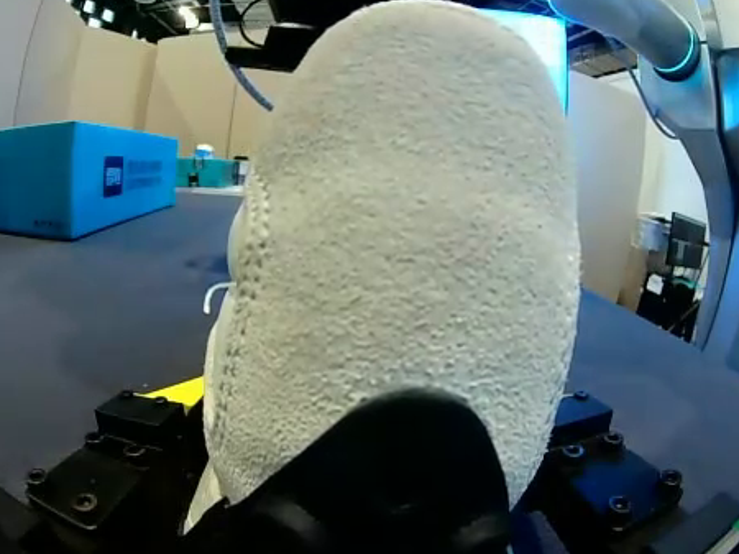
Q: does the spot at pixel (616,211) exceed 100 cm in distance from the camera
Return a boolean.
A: true
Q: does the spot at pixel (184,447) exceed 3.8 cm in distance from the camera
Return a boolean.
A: true
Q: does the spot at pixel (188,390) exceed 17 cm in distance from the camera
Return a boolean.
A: false
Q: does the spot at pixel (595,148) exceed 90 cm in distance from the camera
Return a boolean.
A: true
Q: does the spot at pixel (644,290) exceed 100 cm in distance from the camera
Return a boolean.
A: true
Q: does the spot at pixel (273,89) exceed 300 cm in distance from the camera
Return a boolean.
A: false
